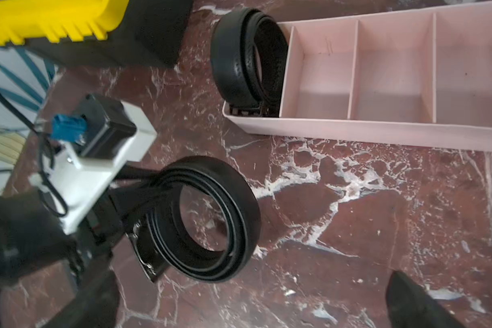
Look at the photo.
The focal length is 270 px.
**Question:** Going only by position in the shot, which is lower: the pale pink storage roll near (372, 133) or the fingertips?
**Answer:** the fingertips

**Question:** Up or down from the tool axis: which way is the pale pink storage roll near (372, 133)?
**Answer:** down

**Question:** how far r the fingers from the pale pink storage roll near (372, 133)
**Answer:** 24.1 cm

